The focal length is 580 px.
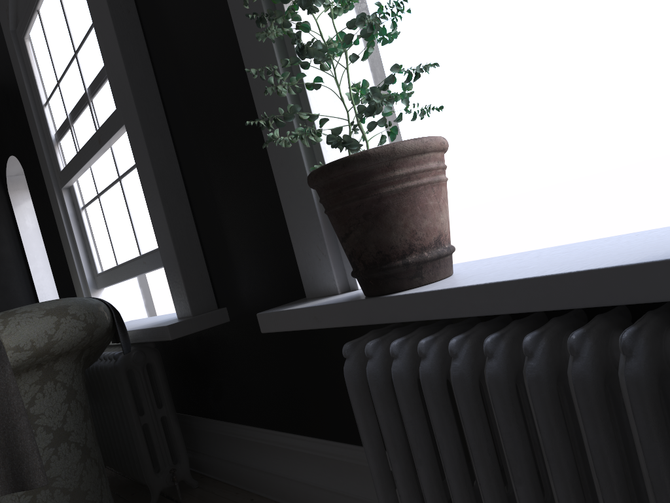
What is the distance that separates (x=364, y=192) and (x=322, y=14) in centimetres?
89

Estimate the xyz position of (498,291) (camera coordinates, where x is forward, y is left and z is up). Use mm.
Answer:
(1141, -322, -56)

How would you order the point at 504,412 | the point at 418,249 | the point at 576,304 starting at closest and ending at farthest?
1. the point at 576,304
2. the point at 504,412
3. the point at 418,249

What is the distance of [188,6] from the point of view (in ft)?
7.75

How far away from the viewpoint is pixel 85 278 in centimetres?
395

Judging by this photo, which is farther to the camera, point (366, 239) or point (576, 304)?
point (366, 239)

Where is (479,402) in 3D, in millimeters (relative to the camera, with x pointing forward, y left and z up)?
(1163, -291, -279)

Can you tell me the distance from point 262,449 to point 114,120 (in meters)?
1.79

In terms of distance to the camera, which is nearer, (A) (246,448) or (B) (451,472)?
(B) (451,472)

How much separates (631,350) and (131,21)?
2.59 m

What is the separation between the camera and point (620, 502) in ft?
3.13

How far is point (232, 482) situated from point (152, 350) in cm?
80

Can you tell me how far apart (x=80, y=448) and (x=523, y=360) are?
183cm

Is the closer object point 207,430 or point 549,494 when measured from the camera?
point 549,494

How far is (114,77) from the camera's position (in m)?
2.75

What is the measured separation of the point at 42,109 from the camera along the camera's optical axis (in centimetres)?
385

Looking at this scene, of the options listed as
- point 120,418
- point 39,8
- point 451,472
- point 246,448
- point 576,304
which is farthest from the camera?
point 39,8

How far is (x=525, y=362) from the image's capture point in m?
1.04

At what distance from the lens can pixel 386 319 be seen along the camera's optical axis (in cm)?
141

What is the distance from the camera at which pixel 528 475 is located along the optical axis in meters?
1.09

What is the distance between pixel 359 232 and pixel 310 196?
44 cm

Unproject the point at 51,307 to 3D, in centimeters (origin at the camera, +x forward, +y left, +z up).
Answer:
(204, 100, -16)

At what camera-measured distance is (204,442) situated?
321 centimetres
